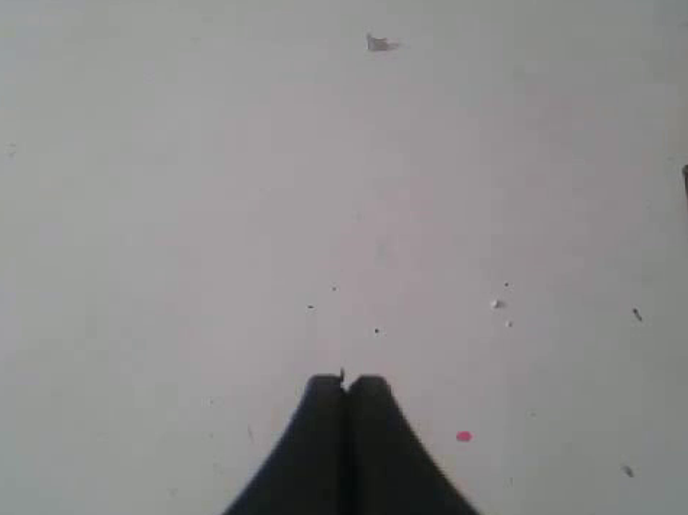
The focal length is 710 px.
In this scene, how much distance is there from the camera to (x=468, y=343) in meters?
0.327

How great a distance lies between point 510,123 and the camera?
0.454 metres

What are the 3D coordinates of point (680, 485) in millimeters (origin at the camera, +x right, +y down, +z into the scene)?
(124, 84, 269)

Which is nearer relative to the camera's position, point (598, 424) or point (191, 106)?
point (598, 424)

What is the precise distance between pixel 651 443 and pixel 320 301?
0.519ft

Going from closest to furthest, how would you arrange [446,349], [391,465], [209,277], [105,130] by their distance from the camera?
1. [391,465]
2. [446,349]
3. [209,277]
4. [105,130]

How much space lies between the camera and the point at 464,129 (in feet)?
1.496

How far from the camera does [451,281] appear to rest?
0.357 meters

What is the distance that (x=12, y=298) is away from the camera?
38.4cm

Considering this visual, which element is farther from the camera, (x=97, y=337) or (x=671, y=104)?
(x=671, y=104)

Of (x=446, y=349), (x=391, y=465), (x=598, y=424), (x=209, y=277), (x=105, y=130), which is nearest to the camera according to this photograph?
(x=391, y=465)

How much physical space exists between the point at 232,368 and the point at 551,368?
0.143 m

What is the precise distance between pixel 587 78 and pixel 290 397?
0.313 m

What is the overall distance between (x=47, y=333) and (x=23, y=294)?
0.038m

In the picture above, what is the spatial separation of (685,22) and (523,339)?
340 millimetres

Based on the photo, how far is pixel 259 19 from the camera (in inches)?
24.31

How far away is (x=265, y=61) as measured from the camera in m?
0.557

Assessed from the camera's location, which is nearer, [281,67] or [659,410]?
[659,410]

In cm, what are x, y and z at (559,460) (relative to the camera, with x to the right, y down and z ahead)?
(8.3, 7.9, 28.1)

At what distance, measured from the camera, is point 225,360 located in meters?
0.335

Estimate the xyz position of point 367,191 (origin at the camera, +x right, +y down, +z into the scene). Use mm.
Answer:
(14, -39, 418)

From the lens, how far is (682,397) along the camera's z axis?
0.970 feet

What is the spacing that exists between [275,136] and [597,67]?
0.747 ft
